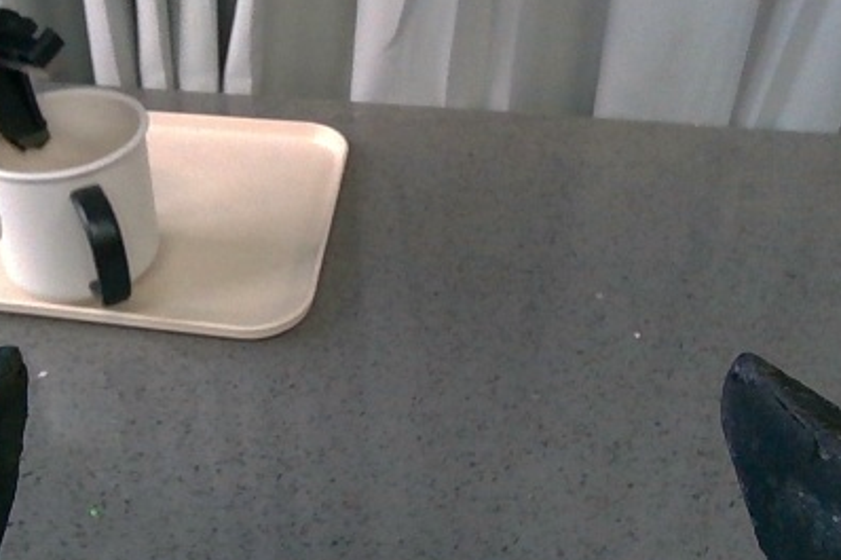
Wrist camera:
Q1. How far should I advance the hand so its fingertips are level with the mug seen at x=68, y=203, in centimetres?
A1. 28.6 cm

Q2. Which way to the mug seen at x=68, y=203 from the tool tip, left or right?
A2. Left

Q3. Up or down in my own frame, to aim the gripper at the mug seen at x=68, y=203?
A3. Down

